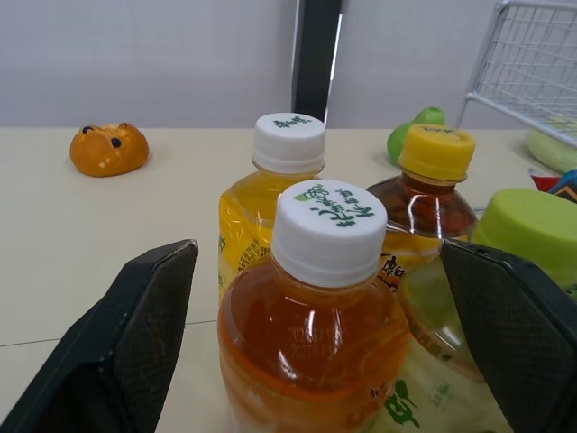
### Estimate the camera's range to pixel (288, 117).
0.151 m

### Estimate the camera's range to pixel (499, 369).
0.074 m

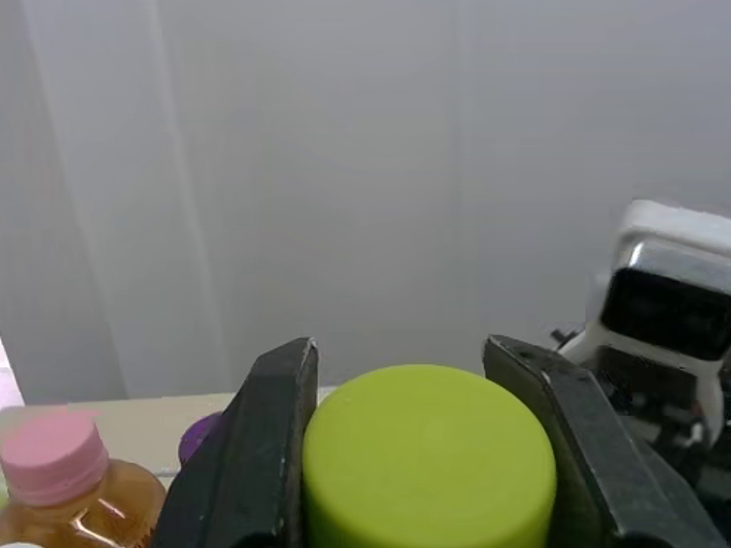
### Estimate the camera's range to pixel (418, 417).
0.076 m

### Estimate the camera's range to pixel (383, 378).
0.082 m

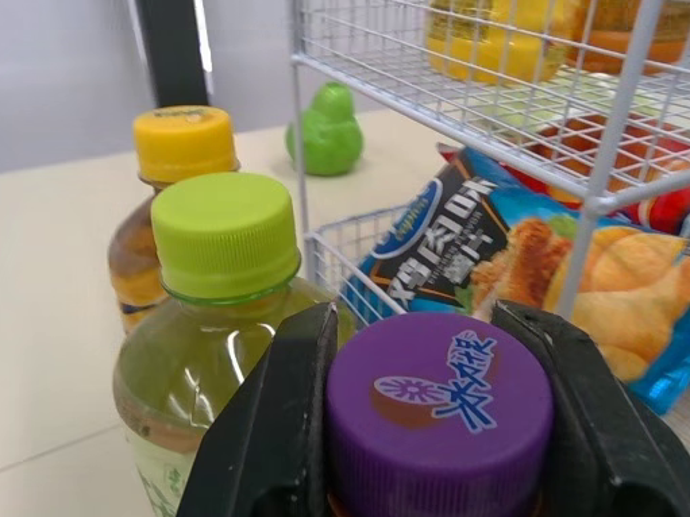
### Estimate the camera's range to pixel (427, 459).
0.059 m

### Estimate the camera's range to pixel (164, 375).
0.120 m

